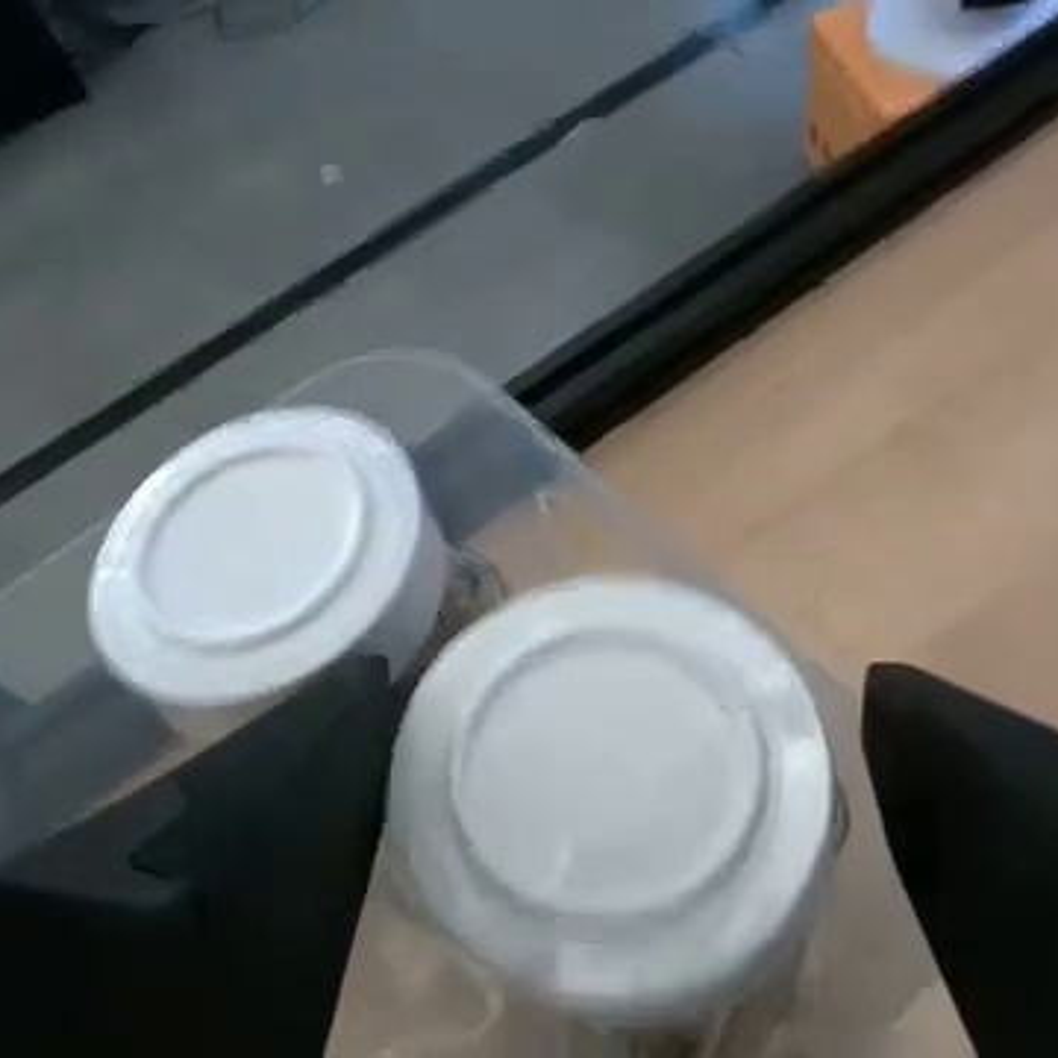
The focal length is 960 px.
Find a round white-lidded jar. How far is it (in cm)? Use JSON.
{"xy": [609, 768], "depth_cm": 9.1}
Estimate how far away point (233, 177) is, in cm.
199.9
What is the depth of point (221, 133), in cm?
211.2
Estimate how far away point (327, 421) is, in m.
0.131
